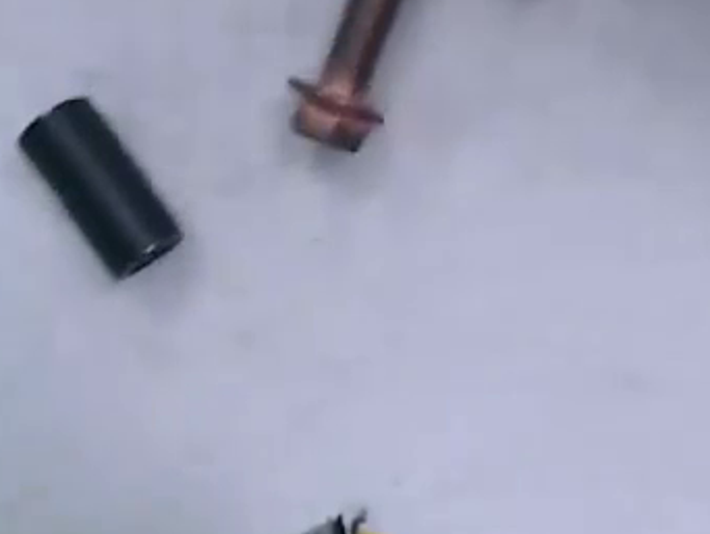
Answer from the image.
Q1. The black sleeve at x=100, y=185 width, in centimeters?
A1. 1.8 cm

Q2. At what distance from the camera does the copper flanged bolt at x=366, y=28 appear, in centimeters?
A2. 18.2 cm

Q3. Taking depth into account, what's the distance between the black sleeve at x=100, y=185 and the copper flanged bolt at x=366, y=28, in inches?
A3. 2.5 in

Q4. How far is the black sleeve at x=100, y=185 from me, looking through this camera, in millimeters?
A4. 194 mm

